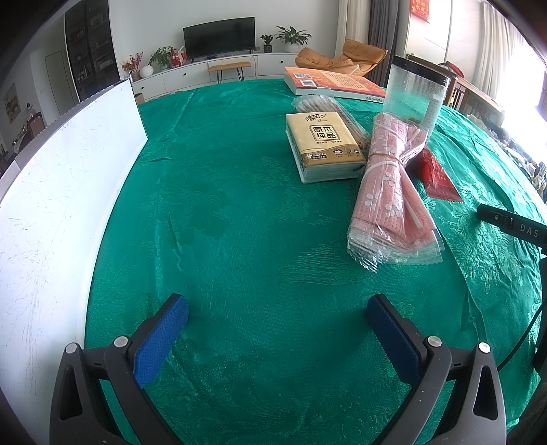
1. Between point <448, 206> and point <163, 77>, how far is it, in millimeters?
I'd say 2935 millimeters.
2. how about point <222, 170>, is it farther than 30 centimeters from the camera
no
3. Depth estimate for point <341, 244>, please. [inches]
About 5.3 inches.
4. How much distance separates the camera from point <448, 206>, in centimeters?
Depth: 15.9 centimeters.
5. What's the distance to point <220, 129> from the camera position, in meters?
0.234 meters.
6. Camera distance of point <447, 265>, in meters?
Roughly 0.121 meters.
